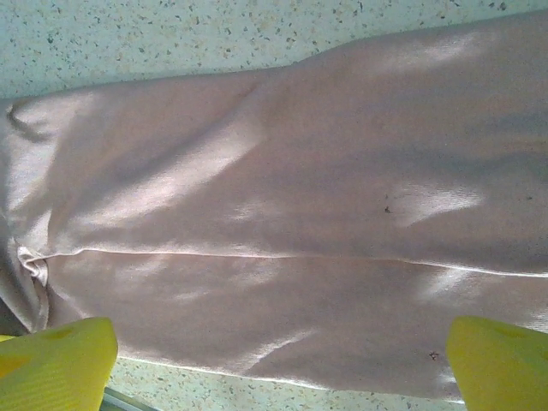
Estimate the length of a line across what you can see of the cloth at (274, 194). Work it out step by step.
Physical size ≈ 20.2 cm
Opposite edges: (274, 68), (274, 379)
Size in pixels = 379 − 68 = 311 px
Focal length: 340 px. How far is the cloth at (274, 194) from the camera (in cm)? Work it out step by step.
Distance = focal length × physical size ÷ size in pixels = 340 × 20.2 ÷ 311 = 22.1 cm
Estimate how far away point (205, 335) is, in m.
0.24
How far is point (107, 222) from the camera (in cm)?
25.4
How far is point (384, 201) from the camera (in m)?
0.18
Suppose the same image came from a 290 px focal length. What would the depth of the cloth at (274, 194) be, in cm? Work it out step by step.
Distance = focal length × physical size ÷ size in pixels = 290 × 20.2 ÷ 311 = 18.8 cm
